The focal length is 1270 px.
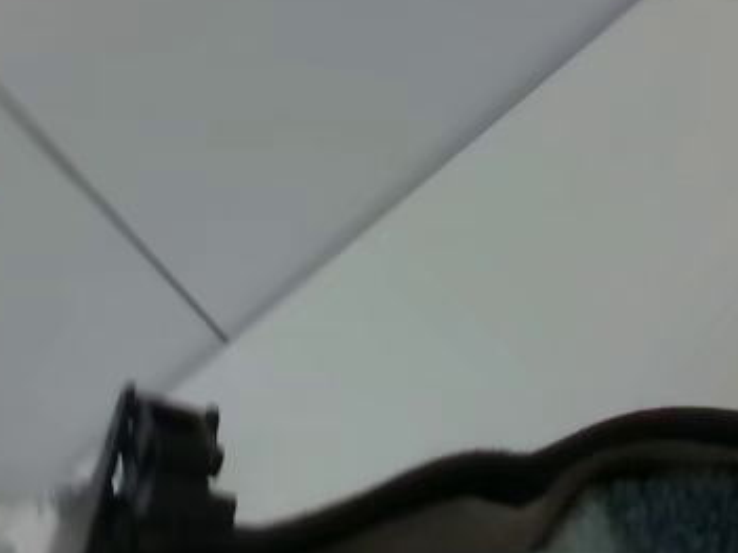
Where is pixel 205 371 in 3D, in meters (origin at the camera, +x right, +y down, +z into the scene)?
(-0.112, 0.065, 0.865)

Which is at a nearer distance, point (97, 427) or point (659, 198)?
point (659, 198)

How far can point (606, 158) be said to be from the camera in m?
0.778

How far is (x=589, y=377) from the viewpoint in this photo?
650mm

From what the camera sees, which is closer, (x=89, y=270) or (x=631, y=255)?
(x=631, y=255)

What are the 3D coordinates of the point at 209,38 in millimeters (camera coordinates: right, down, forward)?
(-101, -150, 793)

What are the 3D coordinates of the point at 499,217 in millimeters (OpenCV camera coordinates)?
(81, -37, 798)

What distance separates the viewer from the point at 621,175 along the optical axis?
757mm

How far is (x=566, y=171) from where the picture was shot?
2.598 ft

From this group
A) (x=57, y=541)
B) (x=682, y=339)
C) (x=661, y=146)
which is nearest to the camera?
(x=57, y=541)

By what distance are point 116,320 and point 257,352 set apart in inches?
3.80

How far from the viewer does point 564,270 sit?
0.723 metres

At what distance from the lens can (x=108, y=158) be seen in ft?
2.618

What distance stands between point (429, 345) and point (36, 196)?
264mm

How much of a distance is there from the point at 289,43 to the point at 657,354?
1.057ft

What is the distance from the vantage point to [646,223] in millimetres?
712

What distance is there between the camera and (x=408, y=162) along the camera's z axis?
0.880 m

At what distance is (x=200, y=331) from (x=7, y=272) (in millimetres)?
140

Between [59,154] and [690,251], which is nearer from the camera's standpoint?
[690,251]

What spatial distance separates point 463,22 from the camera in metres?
0.855

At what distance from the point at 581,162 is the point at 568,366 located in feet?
0.571

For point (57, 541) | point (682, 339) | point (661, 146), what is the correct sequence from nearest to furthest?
point (57, 541) < point (682, 339) < point (661, 146)

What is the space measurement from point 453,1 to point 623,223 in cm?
21.5
